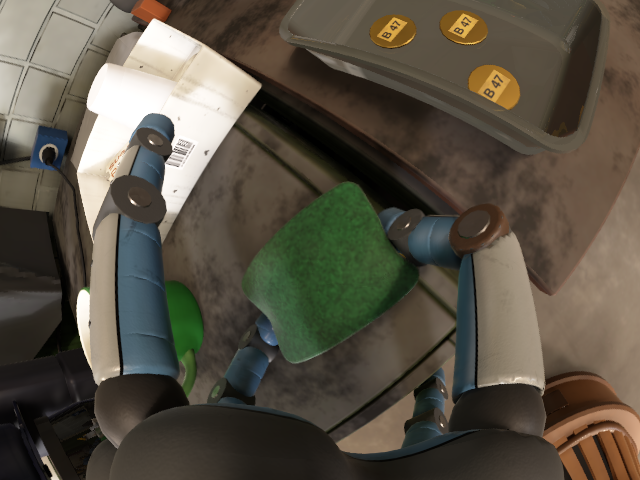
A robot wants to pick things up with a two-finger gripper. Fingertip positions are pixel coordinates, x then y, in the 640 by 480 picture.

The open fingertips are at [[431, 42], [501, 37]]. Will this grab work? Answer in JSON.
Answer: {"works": true}

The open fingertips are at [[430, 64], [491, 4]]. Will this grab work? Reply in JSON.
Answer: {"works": false, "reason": "blocked"}

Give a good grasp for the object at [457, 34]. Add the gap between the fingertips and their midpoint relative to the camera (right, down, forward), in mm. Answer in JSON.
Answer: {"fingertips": [[413, 13], [517, 56]], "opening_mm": 80, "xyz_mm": [97, -141, 134]}

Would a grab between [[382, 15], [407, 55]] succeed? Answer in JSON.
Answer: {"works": true}

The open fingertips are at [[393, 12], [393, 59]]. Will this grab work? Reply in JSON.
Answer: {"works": true}

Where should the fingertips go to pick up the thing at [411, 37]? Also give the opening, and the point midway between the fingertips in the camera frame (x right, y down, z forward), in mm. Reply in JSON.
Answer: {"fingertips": [[374, 18], [416, 53]], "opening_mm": 50, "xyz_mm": [52, -144, 154]}

